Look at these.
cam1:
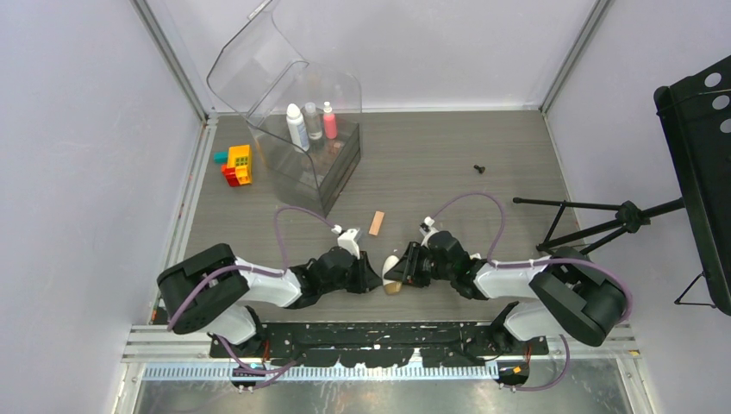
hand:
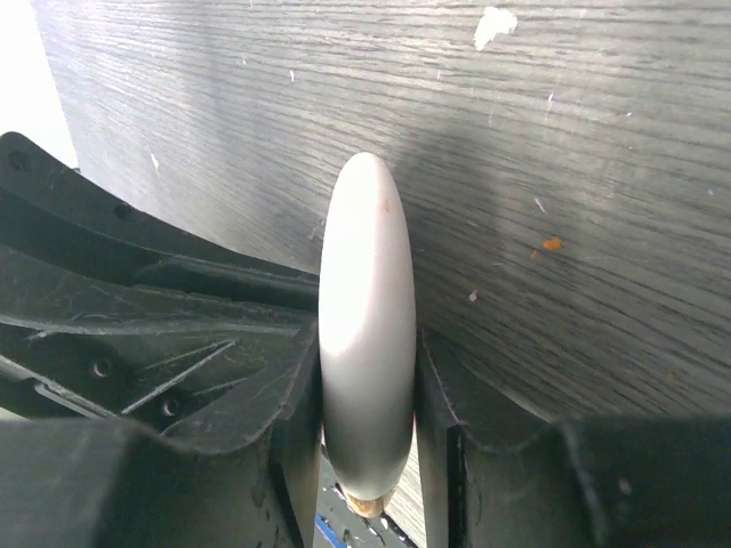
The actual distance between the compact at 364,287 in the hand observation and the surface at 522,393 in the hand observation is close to 5.2 cm.
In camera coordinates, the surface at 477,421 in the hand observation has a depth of 7.8 cm.
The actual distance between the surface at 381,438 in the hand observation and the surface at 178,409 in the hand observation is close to 9.2 cm.
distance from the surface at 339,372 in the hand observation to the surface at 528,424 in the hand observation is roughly 4.4 cm
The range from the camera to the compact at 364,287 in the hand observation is 10.5 cm.
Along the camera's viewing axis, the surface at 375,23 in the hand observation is 12.6 cm out.
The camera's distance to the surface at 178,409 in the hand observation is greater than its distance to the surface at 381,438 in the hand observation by 6.1 cm.
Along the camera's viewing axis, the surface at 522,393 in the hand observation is 12.4 cm out.
